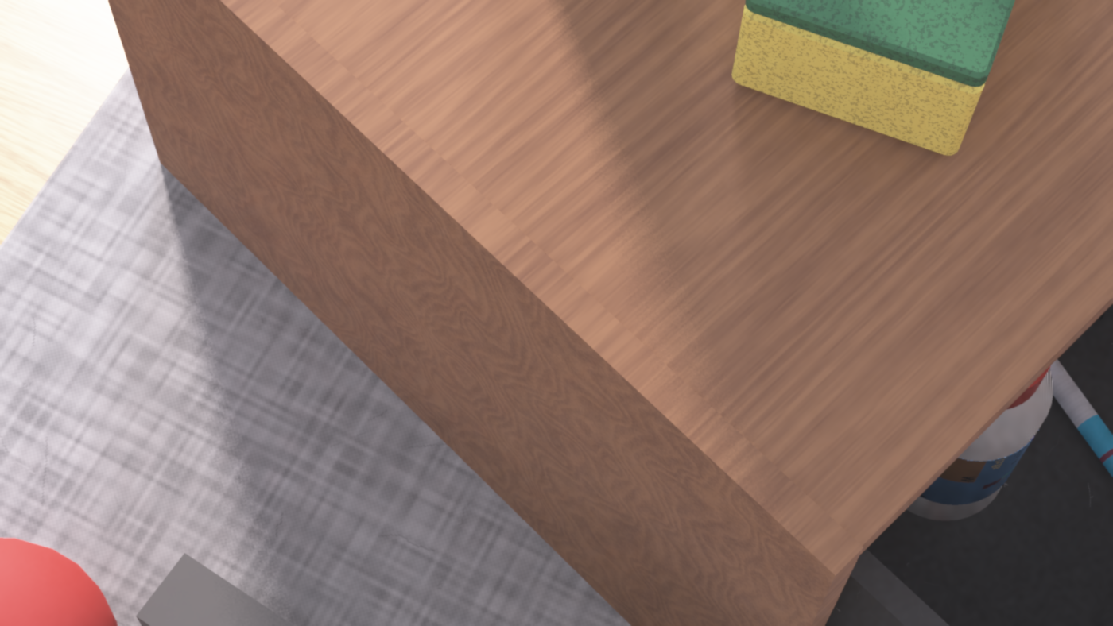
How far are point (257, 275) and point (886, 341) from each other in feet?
0.876

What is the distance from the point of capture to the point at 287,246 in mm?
648

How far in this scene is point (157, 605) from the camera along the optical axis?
60.3cm

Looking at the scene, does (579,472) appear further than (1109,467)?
No

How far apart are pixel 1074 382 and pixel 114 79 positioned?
104.1 centimetres

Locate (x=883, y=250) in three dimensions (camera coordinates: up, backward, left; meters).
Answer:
(0.015, -0.502, -0.081)

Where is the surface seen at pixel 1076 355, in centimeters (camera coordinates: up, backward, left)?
(-1.4, -66.7, -17.1)

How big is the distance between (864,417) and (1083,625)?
185 millimetres

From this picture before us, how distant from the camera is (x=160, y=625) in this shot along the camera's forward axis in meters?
0.600

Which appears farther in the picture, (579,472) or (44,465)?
(44,465)

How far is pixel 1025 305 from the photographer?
1.629 ft

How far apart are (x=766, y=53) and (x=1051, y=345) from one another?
0.099 m

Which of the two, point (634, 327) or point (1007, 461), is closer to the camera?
point (634, 327)

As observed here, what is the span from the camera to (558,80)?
521 mm

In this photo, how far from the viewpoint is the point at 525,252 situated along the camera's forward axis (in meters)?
0.499

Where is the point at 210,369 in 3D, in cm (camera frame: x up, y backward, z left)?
(-1.9, -67.2, 11.4)

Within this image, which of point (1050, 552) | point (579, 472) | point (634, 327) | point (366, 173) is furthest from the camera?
point (1050, 552)

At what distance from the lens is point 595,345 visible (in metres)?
0.489

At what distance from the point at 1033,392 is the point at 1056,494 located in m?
0.083

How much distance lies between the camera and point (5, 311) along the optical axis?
26.76 inches

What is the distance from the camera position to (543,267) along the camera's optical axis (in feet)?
1.633

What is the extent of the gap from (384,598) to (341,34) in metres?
0.199

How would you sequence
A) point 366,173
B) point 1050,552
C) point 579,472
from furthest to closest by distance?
point 1050,552, point 579,472, point 366,173
